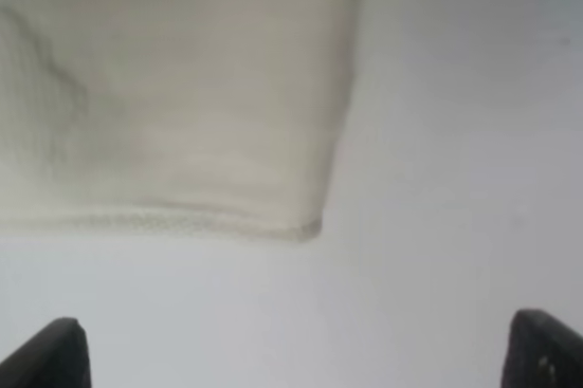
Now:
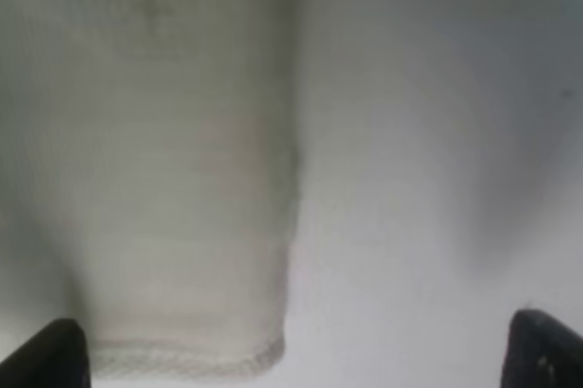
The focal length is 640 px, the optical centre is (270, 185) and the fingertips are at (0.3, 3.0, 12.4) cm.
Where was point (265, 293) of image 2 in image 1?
[313, 174]
